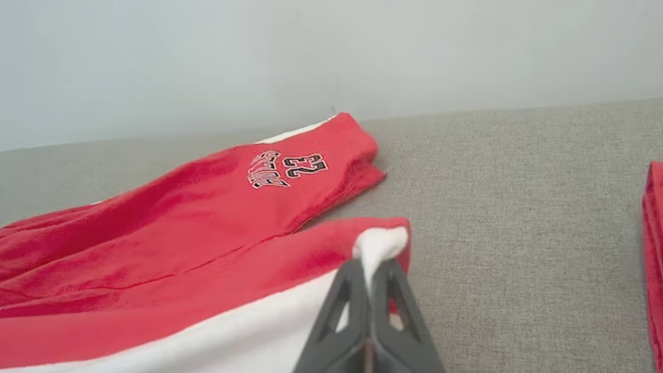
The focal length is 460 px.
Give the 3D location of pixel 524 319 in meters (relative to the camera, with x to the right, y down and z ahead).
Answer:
(0.082, 0.057, 0.185)

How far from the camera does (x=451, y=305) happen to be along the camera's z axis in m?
0.20

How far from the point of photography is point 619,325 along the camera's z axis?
0.17 meters

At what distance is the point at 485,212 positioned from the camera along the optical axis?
230 millimetres

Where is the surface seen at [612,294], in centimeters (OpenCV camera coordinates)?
(12.0, 4.5, 18.0)

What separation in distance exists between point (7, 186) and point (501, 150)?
1.275 ft

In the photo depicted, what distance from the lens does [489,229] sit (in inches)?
8.73

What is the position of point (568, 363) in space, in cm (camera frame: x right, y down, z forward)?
(9.4, 7.0, 16.7)

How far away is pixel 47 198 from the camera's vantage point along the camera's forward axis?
365 mm

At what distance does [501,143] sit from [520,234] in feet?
0.22

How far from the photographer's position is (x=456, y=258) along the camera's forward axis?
216 millimetres

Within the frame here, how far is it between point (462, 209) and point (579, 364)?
0.319 ft

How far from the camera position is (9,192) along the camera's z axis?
0.39 m

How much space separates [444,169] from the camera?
0.859ft

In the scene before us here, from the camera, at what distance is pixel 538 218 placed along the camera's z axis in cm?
21.8
